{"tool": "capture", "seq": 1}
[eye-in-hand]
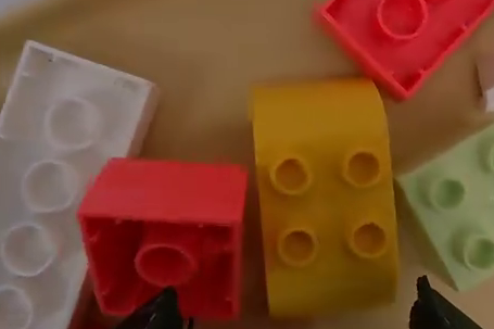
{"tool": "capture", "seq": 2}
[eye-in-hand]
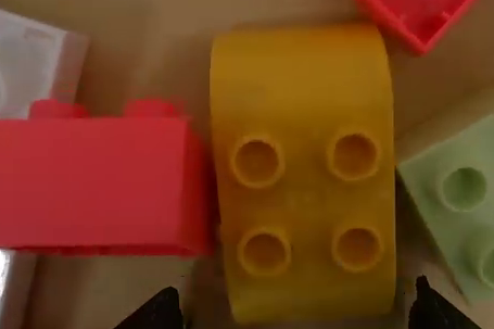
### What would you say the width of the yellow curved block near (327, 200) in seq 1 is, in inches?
About 1.2in

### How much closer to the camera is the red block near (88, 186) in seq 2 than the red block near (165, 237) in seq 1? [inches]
0.8in

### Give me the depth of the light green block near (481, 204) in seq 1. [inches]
About 4.0in

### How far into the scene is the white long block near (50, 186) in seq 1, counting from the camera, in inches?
About 4.1in

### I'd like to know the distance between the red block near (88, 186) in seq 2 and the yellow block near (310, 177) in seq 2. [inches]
About 1.4in

